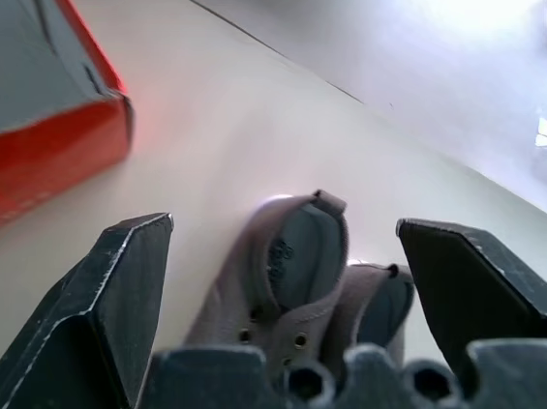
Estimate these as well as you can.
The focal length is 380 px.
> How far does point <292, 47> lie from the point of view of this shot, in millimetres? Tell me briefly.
Point <292, 47> is at a depth of 258 mm.
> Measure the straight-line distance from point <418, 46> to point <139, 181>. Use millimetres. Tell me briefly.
Point <418, 46> and point <139, 181> are 232 mm apart.
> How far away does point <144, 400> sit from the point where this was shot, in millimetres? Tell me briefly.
The distance between the lens and point <144, 400> is 46 mm.
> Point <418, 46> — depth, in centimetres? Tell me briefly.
Looking through the camera, point <418, 46> is about 29.7 cm away.
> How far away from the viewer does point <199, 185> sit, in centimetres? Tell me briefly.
Point <199, 185> is at a depth of 22.1 cm.
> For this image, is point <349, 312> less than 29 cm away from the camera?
yep
